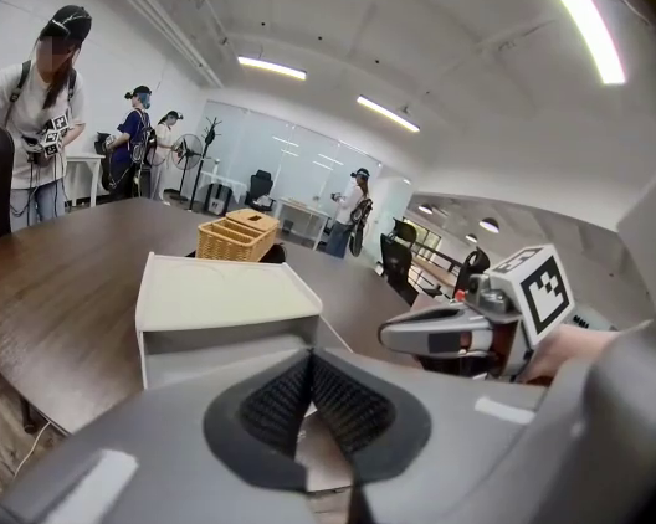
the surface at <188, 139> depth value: 2.753 m.
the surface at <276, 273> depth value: 0.334 m.
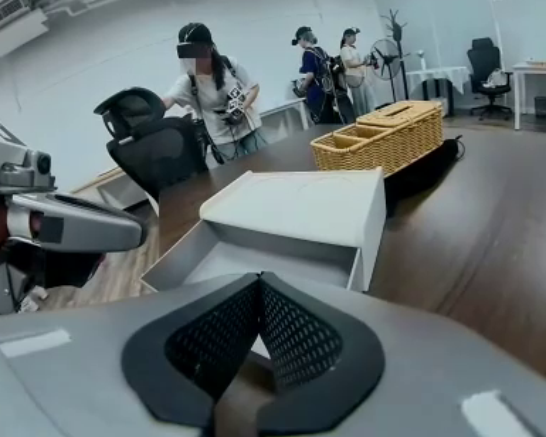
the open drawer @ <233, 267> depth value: 0.308 m.
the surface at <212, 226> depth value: 0.344 m.
